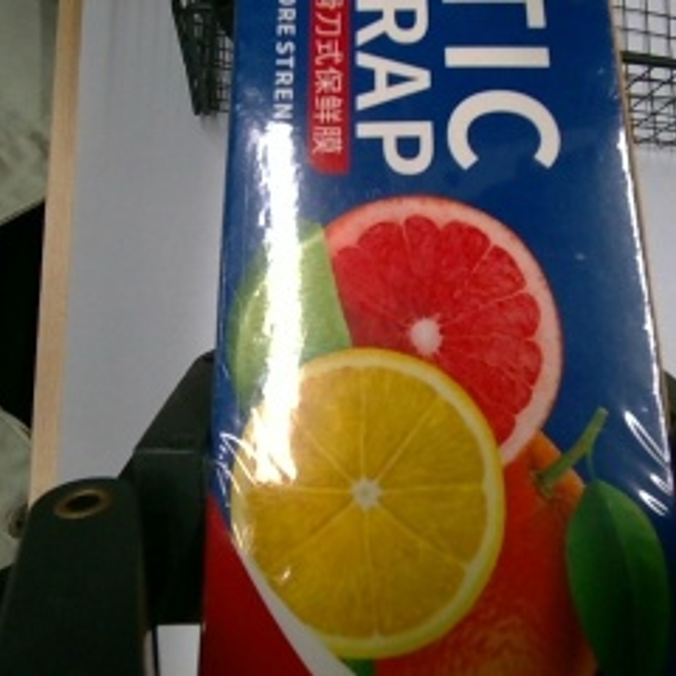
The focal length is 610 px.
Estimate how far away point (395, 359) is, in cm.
7.2
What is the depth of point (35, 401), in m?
0.27
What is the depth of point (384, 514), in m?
0.07
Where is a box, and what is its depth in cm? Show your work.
Pixel: (446, 511)
Opposite edges: (218, 336), (654, 336)
Span in the image = 654 - 218 = 436 px
True span ~ 5.3 cm
Depth = focal length * true span / span in the image = 610 * 5.3 / 436 = 7.4 cm
